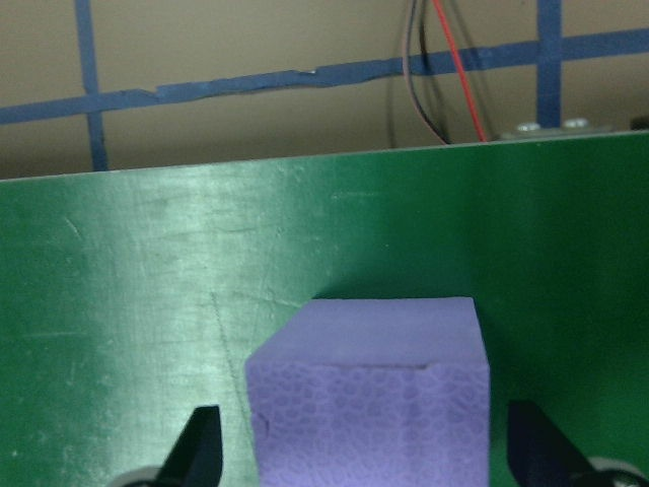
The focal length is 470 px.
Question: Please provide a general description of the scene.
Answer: A purple object with a mottled surface rests on a scuffed green surface, with dark gripper tips visible on either side near the bottom of the view. Beyond the green surface is a tan area marked with strips of blue tape. Several thin wires, including a red one, hang near the upper edge.

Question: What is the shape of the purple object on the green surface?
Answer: It is box-shaped, with flat faces and straight edges.

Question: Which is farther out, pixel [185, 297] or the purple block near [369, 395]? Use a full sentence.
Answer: Comparing how far pixel [185, 297] and the purple block near [369, 395] are from the camera, the farther is pixel [185, 297].

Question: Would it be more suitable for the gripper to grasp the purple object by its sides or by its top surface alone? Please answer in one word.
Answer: Sides

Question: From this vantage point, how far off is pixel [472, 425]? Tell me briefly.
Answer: The range from the camera to pixel [472, 425] is 117 millimetres.

